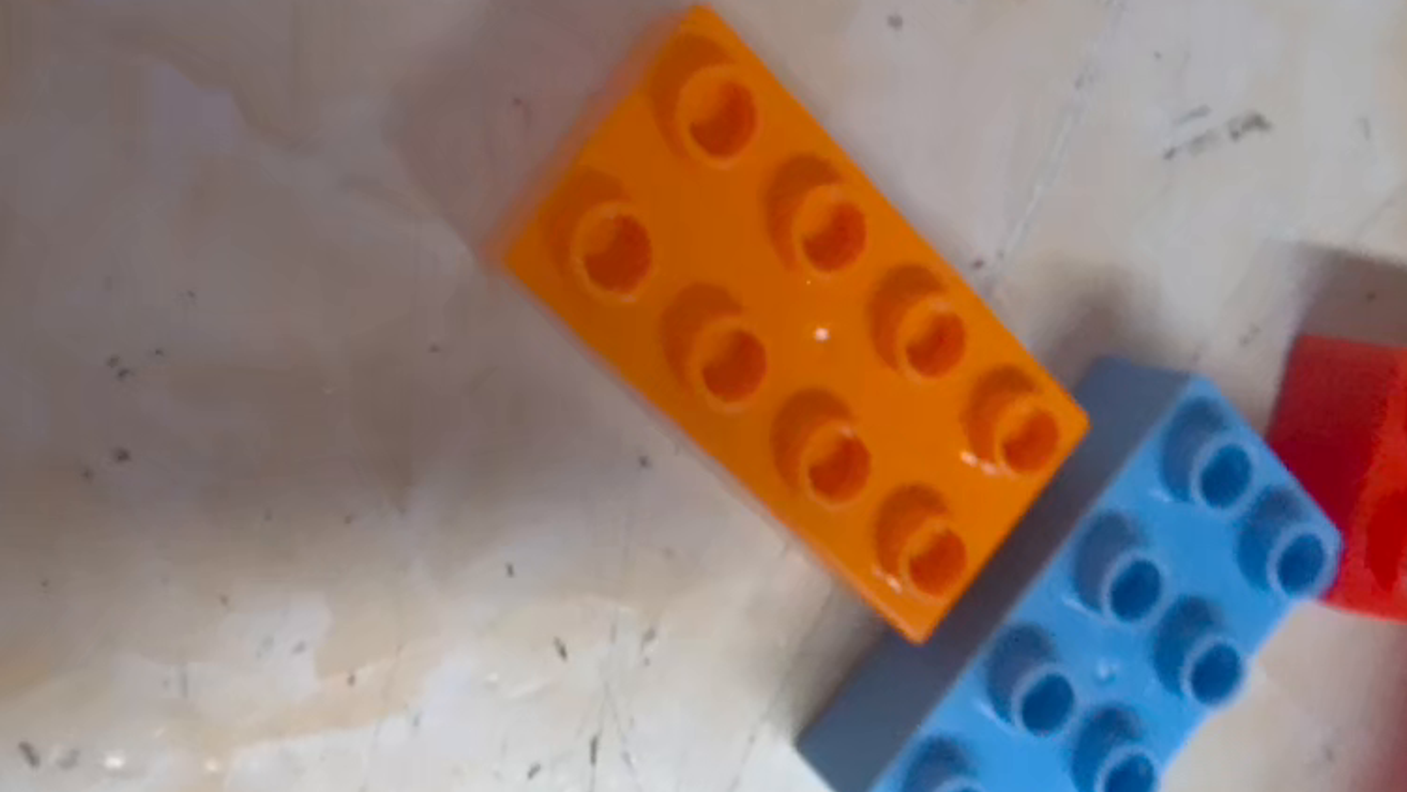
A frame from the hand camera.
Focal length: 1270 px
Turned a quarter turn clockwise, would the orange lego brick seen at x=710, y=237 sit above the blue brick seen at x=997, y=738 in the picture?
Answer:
Yes.
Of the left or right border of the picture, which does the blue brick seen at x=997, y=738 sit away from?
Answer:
Left.
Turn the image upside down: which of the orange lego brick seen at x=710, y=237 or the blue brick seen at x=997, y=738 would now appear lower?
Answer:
The orange lego brick.
